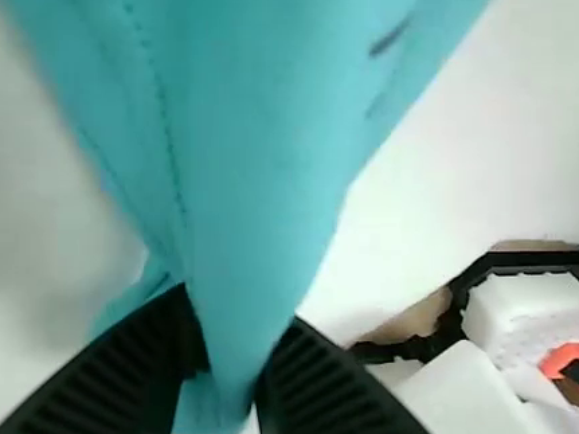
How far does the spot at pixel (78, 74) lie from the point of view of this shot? 10.2 cm
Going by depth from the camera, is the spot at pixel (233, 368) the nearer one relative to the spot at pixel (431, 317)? Yes
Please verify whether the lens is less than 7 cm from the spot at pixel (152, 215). No
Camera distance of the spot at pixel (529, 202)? 20.0 cm
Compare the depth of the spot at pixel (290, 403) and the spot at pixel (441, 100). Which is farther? The spot at pixel (441, 100)
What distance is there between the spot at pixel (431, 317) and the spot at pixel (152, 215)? 14.5 cm
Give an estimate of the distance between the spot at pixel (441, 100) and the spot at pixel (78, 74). 8.8 cm
